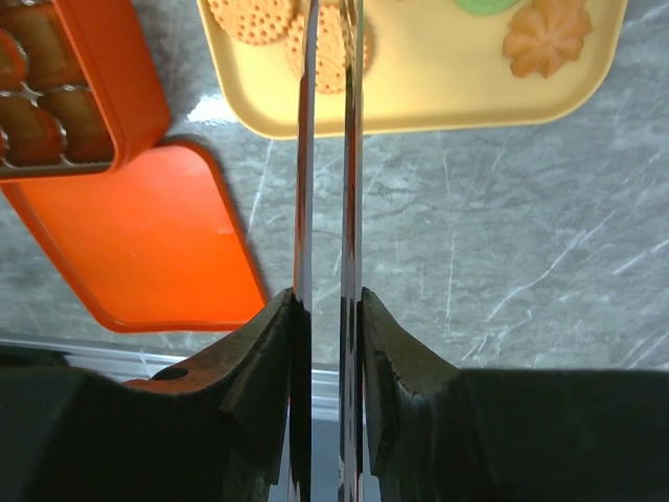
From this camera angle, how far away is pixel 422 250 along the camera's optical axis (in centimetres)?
32.1

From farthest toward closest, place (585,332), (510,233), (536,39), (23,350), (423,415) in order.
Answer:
(23,350)
(585,332)
(510,233)
(536,39)
(423,415)

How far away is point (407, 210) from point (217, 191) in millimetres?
139

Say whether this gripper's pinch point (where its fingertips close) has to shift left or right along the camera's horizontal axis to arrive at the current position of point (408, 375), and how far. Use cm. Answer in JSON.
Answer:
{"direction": "right", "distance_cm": 1.7}

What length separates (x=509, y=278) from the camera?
0.327 metres

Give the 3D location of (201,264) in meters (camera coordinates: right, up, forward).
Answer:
(-0.123, -0.013, 0.357)

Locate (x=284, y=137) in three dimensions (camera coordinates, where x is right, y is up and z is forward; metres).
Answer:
(-0.038, 0.073, 0.269)

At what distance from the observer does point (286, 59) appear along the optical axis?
23.9 cm

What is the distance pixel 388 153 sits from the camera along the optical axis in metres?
0.277

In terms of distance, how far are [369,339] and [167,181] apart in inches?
10.25

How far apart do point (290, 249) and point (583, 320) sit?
0.254 metres

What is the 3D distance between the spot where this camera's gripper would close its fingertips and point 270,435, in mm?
61

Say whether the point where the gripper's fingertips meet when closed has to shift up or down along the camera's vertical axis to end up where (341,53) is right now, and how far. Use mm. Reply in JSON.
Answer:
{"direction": "up", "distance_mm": 128}

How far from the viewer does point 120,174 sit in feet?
1.021

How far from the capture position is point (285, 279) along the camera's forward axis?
35.7cm

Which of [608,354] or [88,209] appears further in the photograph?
[608,354]

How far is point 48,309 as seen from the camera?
1.398 ft

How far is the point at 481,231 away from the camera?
30.5cm

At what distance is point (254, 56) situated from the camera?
0.811 ft

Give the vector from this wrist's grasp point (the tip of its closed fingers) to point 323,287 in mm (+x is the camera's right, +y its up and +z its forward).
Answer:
(-11, -15, 207)

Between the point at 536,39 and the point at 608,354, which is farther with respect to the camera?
the point at 608,354

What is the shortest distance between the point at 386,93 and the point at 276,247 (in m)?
0.151

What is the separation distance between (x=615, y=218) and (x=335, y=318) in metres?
0.235

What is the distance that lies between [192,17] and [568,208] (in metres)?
0.273

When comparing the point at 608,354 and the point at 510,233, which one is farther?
the point at 608,354

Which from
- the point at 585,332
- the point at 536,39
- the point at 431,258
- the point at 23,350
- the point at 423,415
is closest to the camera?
the point at 423,415

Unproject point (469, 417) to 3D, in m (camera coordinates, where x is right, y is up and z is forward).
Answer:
(0.010, -0.013, 0.031)
